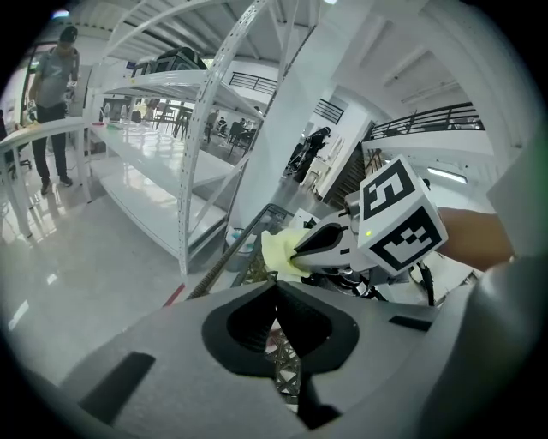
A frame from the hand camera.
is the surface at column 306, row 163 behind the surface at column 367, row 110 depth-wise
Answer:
no
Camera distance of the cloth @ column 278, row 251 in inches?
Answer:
8.9 in.
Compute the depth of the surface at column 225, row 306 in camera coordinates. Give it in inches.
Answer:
Estimated at 2.5 in.
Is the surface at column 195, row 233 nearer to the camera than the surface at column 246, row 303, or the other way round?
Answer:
The surface at column 246, row 303 sits closer.
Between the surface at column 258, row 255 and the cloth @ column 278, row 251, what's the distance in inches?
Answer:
The distance is about 4.4 in.
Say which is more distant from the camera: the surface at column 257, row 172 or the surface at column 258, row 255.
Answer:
The surface at column 257, row 172 is further away.
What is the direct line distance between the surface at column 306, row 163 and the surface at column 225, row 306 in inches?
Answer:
I get 131.6 in.
